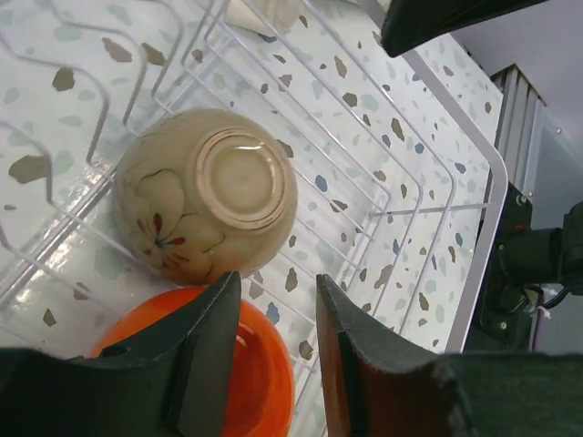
**Question:** The tan bowl at pixel <207, 188>: left or right of the hand?
A: left B: right
**Answer:** A

**Question:** How far sideways must you move the gripper to be aligned with the orange bowl at pixel <260, 405>? Use mm.
**Answer:** left: 9 mm

**Question:** Going 83 mm along the direction the fingers point: short of the tan bowl at pixel <207, 188> still?
A: Yes B: No
**Answer:** B

